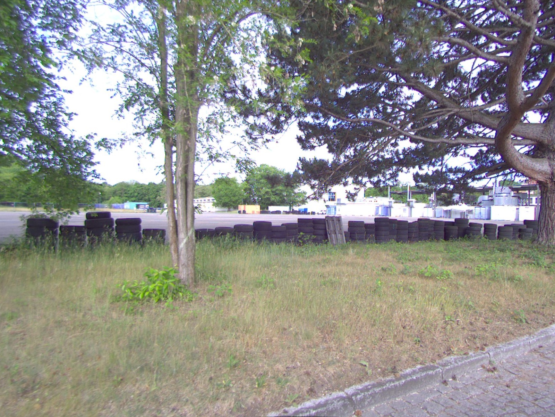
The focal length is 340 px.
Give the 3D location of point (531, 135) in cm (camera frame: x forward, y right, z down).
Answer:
(1040, 809, -223)

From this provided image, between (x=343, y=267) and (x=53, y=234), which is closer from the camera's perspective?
(x=343, y=267)

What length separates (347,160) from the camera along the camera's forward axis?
10.8 meters

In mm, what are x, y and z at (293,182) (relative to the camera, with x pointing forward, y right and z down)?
(9957, 498, -736)

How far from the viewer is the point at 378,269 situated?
6.36 metres

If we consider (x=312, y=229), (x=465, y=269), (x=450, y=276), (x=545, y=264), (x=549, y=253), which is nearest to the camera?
(x=450, y=276)

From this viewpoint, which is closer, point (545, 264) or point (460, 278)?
point (460, 278)

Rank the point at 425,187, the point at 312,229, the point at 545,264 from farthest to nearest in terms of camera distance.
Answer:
1. the point at 425,187
2. the point at 312,229
3. the point at 545,264

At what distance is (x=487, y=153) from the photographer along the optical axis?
17.3 meters

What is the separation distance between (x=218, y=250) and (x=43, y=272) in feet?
12.1

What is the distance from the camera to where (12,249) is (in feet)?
26.0

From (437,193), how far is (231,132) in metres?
13.9

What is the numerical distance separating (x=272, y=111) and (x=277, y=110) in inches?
1.8

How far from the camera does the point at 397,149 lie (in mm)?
14143

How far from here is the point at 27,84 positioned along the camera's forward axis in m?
3.75

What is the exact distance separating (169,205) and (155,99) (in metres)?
2.45

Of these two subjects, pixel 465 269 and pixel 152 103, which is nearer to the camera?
pixel 152 103

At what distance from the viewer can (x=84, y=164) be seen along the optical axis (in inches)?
311

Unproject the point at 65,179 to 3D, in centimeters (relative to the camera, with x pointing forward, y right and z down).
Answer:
(753, -446, -58)

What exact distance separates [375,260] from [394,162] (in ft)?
29.0

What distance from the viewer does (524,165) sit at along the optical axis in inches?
393

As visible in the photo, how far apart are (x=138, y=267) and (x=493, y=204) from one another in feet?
251

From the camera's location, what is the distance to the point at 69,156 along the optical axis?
8137mm
